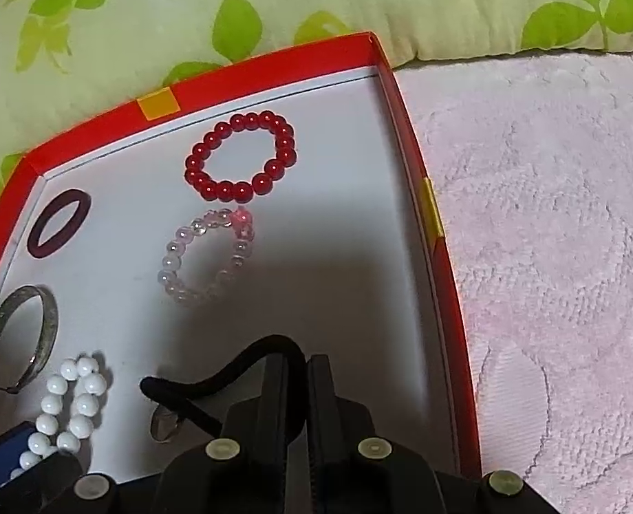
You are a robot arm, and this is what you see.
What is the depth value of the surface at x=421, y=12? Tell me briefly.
The camera is 0.200 m from the surface at x=421, y=12.
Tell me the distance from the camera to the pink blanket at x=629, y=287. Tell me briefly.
0.135 m from the camera.
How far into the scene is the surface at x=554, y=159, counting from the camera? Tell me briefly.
About 0.176 m from the camera.
